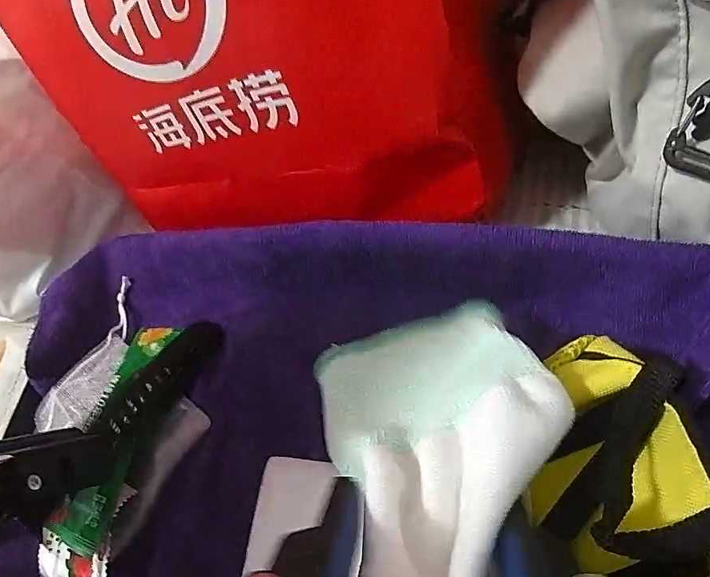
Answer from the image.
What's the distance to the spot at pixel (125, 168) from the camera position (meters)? The camera sees the spot at pixel (125, 168) at a depth of 0.265 m.
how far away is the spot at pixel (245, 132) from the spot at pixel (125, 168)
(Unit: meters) The distance of the spot at pixel (125, 168) from the spot at pixel (245, 132) is about 0.102 m.
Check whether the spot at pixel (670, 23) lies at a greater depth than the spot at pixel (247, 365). Nope.
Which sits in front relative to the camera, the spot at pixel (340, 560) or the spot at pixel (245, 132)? Of the spot at pixel (340, 560) and the spot at pixel (245, 132), the one in front from the camera's view is the spot at pixel (340, 560).
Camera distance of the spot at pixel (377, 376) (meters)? In this image, the depth of the spot at pixel (377, 376) is roughly 0.156 m.
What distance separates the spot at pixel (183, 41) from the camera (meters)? The camera is separated from the spot at pixel (183, 41) by 0.178 m.
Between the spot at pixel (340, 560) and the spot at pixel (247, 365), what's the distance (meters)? Straight-line distance, the spot at pixel (340, 560) to the spot at pixel (247, 365): 0.144 m.
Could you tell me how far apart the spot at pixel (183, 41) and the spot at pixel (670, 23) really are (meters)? The estimated distance from the spot at pixel (670, 23) to the spot at pixel (183, 41) is 0.181 m.
